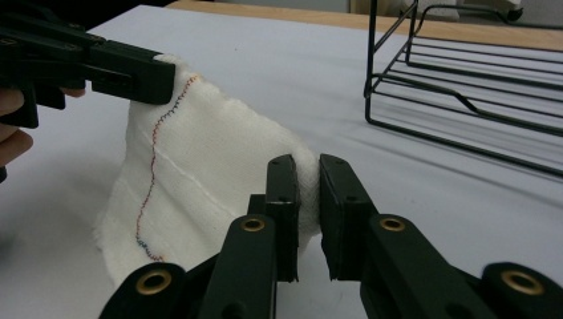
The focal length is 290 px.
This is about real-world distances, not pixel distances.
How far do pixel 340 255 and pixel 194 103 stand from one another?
0.349ft

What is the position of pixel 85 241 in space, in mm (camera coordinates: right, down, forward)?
(-143, 60, 210)

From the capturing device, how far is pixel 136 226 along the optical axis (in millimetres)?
179

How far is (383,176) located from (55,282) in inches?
9.32

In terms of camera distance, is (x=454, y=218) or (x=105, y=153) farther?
(x=105, y=153)

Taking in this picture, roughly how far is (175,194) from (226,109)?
6.0 cm

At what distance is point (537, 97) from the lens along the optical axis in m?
0.245

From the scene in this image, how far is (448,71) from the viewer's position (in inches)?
11.31

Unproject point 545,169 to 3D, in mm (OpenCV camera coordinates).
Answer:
(178, 7, 193)

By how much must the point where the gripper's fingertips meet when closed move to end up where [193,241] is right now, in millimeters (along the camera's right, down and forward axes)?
(-56, 37, 41)

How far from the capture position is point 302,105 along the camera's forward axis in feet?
0.936

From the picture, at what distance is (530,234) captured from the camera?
0.167m

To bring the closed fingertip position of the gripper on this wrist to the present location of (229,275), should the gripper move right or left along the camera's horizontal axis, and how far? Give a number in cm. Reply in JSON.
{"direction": "left", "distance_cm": 1.8}

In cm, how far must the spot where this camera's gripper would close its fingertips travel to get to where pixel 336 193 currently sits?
3.3

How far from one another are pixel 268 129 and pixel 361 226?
53 mm

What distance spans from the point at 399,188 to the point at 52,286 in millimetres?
242

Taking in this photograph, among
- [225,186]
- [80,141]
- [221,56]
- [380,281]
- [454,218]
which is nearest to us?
[380,281]

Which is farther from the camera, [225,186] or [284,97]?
[284,97]

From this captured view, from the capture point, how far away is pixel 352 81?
0.988 ft

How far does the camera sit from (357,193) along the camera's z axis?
79mm

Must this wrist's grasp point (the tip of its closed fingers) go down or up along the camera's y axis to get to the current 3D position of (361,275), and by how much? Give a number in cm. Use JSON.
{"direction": "down", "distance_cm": 2.5}

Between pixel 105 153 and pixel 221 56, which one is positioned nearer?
pixel 105 153

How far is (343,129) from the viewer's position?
0.831 ft

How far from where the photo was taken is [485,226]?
0.174 metres

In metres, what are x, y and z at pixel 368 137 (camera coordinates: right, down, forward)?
(0.073, -0.018, 0.242)

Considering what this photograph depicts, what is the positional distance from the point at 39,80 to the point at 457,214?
0.240 m

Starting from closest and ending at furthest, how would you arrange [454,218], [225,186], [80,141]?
[225,186], [454,218], [80,141]
